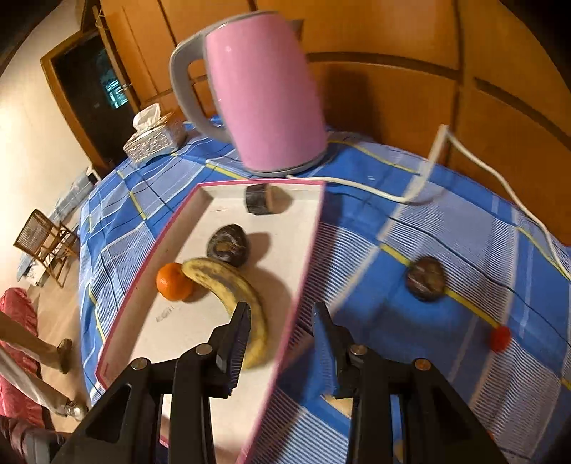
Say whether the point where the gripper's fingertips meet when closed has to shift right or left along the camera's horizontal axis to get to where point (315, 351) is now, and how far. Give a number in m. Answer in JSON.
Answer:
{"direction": "right", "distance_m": 0.026}

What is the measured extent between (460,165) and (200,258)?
411 mm

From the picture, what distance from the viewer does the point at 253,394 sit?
147 mm

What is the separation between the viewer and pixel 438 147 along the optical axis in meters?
0.174

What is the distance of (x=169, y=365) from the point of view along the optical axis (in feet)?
0.228

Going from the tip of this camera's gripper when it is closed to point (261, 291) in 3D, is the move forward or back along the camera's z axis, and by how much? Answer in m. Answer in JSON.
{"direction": "forward", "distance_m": 0.075}

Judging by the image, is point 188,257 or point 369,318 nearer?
point 369,318

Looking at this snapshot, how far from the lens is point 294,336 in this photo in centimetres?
17.2

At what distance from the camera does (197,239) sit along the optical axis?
26.8 cm

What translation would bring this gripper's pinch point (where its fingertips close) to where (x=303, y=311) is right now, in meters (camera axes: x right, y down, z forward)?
(0.018, 0.017, 0.055)

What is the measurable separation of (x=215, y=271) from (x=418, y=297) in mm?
181

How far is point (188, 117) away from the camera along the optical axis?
26.6cm

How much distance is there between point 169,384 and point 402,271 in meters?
0.202

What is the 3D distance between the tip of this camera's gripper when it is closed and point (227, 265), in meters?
0.077

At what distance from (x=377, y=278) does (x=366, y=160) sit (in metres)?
0.193

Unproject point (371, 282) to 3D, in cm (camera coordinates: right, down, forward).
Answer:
(8.2, 3.0, 18.7)

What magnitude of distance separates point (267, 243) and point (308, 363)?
131mm

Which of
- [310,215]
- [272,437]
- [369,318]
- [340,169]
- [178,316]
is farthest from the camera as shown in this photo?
[340,169]

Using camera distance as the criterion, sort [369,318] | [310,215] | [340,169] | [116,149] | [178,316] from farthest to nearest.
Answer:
[116,149], [340,169], [310,215], [178,316], [369,318]

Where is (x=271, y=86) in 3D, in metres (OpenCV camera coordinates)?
(-0.012, -0.190, 0.205)

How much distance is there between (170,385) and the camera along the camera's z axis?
6.3 cm

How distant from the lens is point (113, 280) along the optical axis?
263 mm

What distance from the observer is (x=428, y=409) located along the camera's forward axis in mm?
42

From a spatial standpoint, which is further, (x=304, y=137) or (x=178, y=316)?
(x=304, y=137)

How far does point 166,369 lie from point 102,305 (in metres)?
0.281

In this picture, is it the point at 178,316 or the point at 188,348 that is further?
the point at 178,316

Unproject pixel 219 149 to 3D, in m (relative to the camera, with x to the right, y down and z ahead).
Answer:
(-0.136, -0.221, 0.434)
